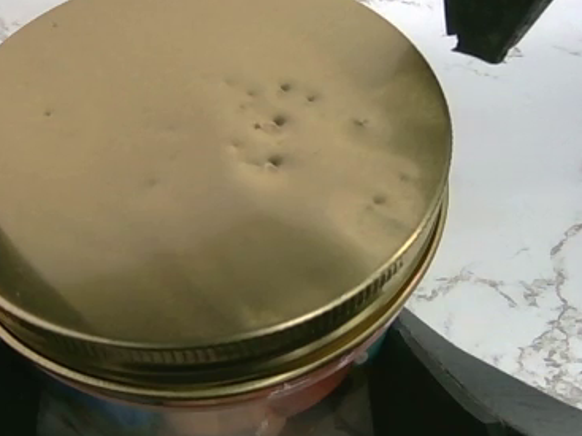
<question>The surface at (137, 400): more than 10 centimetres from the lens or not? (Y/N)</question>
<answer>N</answer>
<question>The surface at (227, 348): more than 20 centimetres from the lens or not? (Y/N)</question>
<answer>N</answer>
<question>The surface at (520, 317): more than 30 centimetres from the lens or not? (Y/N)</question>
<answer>N</answer>
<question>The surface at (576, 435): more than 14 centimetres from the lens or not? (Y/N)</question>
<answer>N</answer>
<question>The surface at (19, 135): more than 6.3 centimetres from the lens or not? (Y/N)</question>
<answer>Y</answer>
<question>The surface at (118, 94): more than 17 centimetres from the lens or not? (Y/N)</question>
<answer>N</answer>
